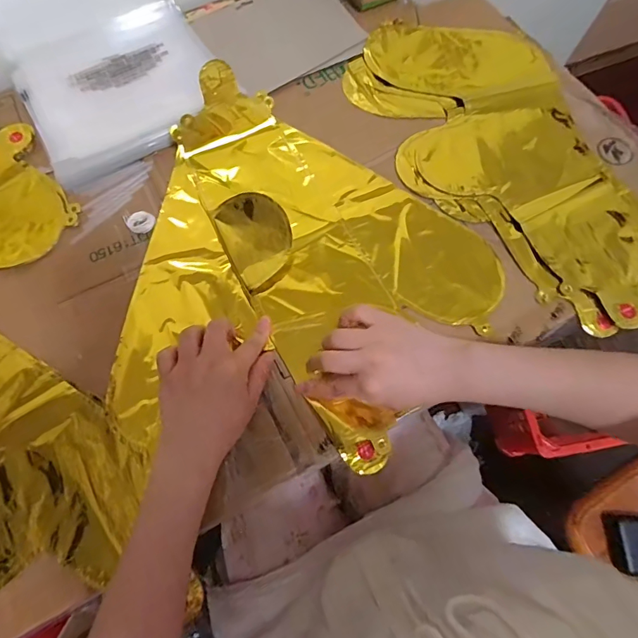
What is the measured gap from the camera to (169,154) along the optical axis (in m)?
0.458

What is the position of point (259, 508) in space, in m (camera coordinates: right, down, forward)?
(-0.068, 0.207, 0.488)

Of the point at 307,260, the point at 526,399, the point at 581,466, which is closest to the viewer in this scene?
the point at 526,399

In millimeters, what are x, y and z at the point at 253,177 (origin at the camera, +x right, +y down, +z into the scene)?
(-74, -160, 455)

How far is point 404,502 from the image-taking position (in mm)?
499

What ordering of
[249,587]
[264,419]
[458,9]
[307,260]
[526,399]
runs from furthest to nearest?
[458,9] → [249,587] → [307,260] → [264,419] → [526,399]

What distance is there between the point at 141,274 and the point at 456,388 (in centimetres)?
31.3

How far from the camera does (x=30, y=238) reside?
0.419 metres

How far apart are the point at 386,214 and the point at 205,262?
0.198 m

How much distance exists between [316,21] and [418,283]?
1.407 ft

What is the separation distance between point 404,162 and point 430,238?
95mm

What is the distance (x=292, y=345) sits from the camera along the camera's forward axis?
410mm

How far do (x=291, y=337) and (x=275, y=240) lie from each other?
0.317 feet

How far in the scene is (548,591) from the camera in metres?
0.305

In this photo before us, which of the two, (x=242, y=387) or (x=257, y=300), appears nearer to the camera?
(x=242, y=387)

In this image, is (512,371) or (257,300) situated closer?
(512,371)

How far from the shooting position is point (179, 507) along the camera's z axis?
325 millimetres

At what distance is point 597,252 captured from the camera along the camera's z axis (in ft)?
1.462

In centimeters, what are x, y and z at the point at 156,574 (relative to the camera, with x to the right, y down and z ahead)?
(-11.5, 17.6, 30.6)

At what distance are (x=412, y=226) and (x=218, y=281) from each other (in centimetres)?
21.2

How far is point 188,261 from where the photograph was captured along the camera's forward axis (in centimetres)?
42.5

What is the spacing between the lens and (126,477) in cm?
36.1

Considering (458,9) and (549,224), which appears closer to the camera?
(549,224)
